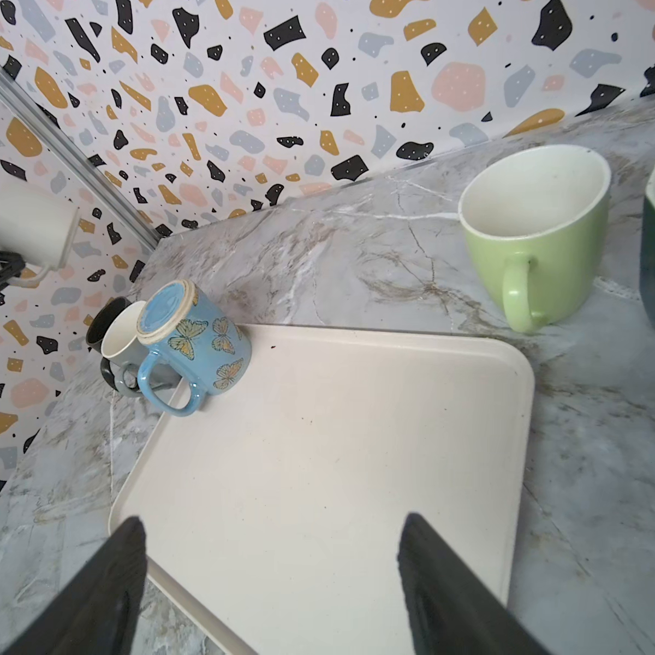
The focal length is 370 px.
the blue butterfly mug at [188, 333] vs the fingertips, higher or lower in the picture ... Higher.
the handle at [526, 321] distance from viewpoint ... 8.9 in.
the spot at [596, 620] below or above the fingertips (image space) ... Below.
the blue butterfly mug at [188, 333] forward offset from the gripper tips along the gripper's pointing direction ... 10.9 in.
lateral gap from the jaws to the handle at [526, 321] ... 6.1 in right.
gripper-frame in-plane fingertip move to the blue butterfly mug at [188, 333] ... 3.6 in left; 3.5 in down.
